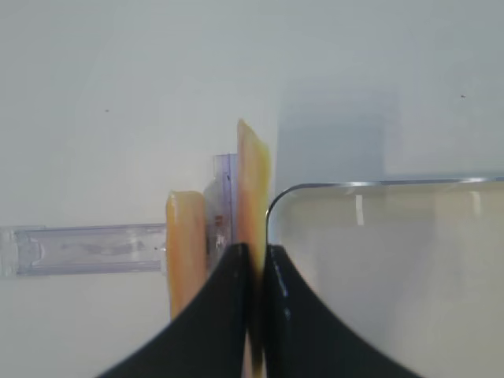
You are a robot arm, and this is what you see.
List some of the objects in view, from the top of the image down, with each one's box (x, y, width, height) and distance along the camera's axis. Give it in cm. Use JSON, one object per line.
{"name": "white metal-rimmed tray", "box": [268, 178, 236, 200], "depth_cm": 28.4}
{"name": "clear plastic tube", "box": [0, 224, 165, 53], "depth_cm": 29.1}

